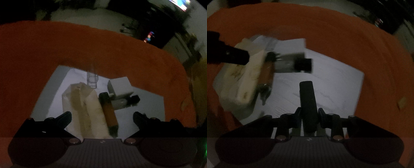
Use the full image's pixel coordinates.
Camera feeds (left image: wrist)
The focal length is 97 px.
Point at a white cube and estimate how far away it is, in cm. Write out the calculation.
Location: (120, 86)
Edge pixels: (108, 90), (131, 85)
Span in the image = sqrt((131 - 108)^2 + (90 - 85)^2) = 24 px
Actual span ≈ 7.0 cm
Distance from the camera = focal length * actual span / span in the image = 97 * 7.0 / 24 = 28.3 cm
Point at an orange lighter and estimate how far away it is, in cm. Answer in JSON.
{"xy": [110, 113], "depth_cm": 23.2}
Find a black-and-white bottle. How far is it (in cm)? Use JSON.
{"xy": [125, 101], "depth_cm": 26.5}
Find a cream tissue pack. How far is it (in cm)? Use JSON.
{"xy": [82, 107], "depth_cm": 20.8}
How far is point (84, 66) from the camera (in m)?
0.32
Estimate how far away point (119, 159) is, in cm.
4.1
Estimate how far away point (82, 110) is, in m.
0.21
